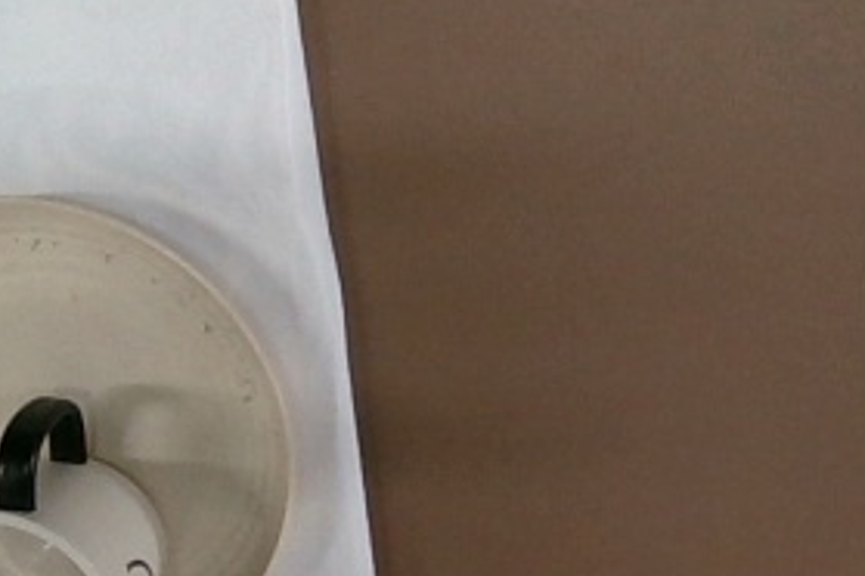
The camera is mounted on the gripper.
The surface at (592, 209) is 0.0 cm above the work surface.
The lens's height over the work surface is 52.2 cm.
